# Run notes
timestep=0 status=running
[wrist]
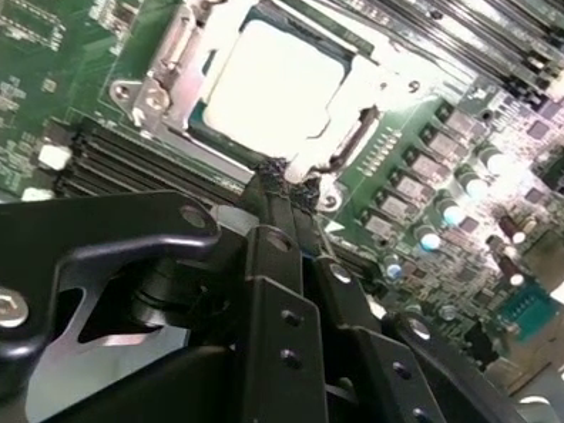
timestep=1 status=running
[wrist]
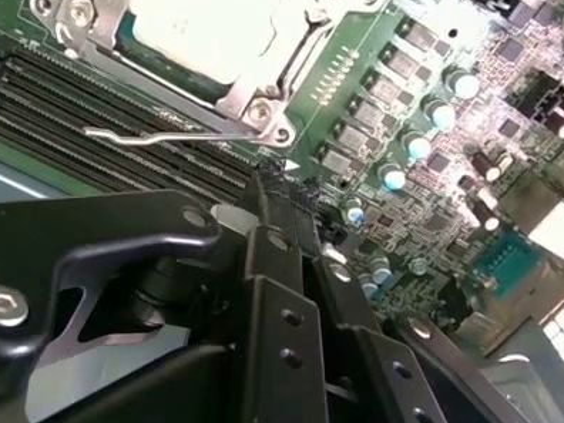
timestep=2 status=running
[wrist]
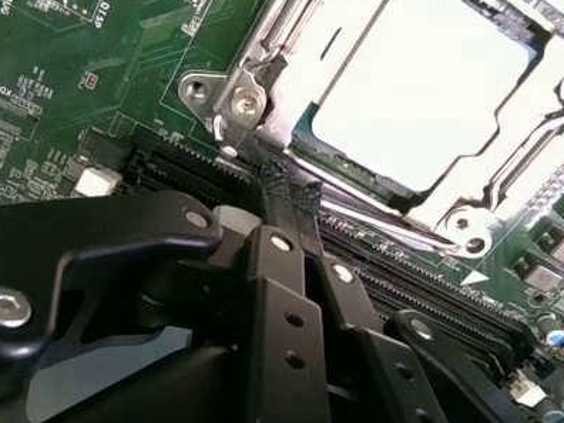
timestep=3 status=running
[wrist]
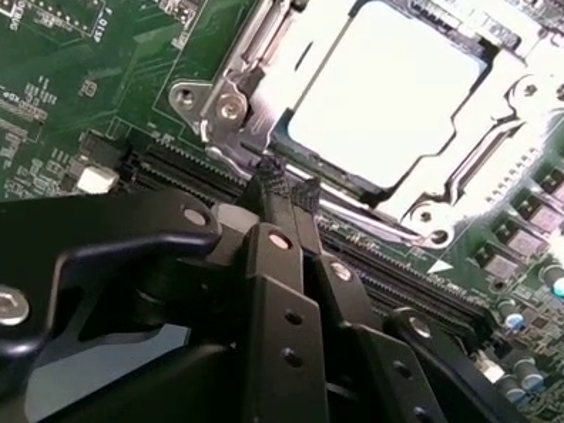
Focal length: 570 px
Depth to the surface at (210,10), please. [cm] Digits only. 15.3
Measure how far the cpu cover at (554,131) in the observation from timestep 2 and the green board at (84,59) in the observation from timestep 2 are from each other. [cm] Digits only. 12.3
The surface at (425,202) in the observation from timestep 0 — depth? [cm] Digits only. 24.3
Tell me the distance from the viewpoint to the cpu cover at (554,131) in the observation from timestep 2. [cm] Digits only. 15.4
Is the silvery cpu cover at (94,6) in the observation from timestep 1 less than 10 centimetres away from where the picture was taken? No.
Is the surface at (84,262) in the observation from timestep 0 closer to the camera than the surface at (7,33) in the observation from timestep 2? Yes.
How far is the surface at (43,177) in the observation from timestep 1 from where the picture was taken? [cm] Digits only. 21.4
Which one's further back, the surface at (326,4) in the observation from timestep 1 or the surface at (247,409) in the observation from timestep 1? surface at (326,4) in the observation from timestep 1
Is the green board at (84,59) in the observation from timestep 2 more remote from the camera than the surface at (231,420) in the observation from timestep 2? Yes.
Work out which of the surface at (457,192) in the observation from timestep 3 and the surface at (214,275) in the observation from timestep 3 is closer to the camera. surface at (214,275) in the observation from timestep 3
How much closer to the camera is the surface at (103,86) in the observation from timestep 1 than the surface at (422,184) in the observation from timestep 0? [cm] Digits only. 3.3
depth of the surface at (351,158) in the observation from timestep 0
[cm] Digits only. 22.3
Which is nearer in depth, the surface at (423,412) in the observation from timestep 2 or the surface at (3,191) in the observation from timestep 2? surface at (423,412) in the observation from timestep 2
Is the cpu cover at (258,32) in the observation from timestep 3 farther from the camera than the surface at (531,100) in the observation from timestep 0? No.
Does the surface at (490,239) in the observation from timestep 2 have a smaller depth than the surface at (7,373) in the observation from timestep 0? No.
